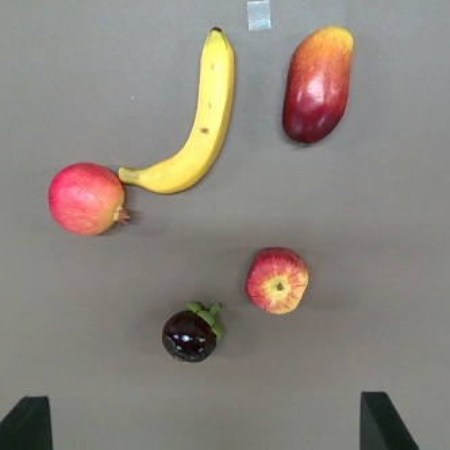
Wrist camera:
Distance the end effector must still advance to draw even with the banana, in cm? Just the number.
39.8
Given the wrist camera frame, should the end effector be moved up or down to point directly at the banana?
up
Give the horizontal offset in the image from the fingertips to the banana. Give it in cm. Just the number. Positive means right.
-5.7
